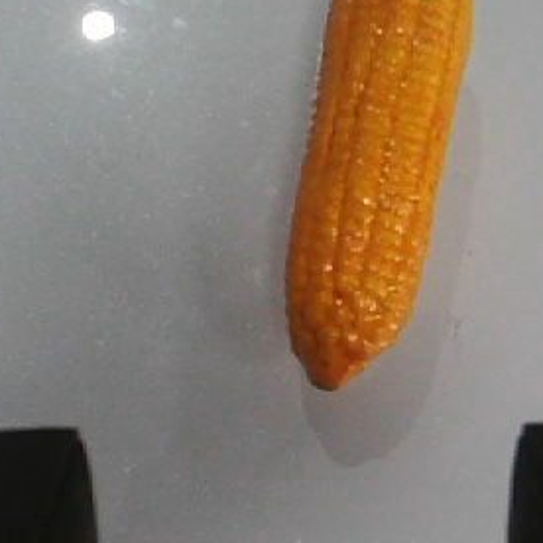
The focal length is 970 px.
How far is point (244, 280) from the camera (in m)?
0.299
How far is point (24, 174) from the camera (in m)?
0.309
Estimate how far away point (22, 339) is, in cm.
29.1
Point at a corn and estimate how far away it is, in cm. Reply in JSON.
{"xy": [378, 160], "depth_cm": 26.8}
